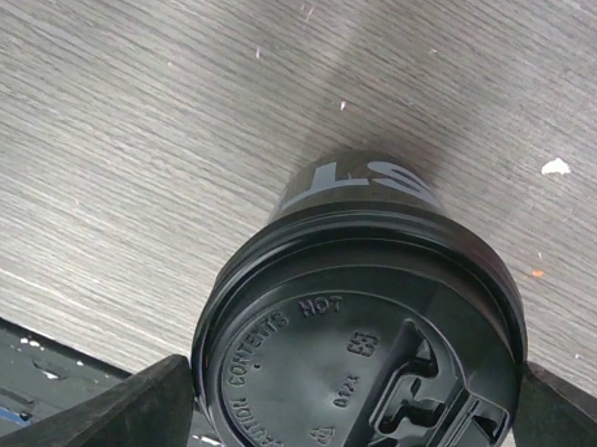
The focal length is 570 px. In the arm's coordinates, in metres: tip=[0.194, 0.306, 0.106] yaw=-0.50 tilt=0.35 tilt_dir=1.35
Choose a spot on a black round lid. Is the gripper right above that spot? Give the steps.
Black round lid: pixel (361, 379)
Spot straight below the gripper: (349, 371)
Offset right in the picture ≈ 0.004 m
Offset up in the picture ≈ 0.007 m
Picture right, in the arm's axes = (cos(yaw), sin(yaw)) = (cos(-0.50), sin(-0.50)) = (0.878, -0.479)
Picture up, in the arm's axes = (-sin(yaw), cos(yaw)) = (0.479, 0.878)
Move = offset right × picture right + offset up × picture up = 0.004 × (0.878, -0.479) + 0.007 × (0.479, 0.878) = (0.007, 0.004) m
New position = tip + move = (0.194, 0.306) + (0.007, 0.004) = (0.201, 0.310) m
Length of the move = √(0.007² + 0.004²) = 0.008 m
Lined up (within 0.02 m)? 0.008 < 0.02, so yes
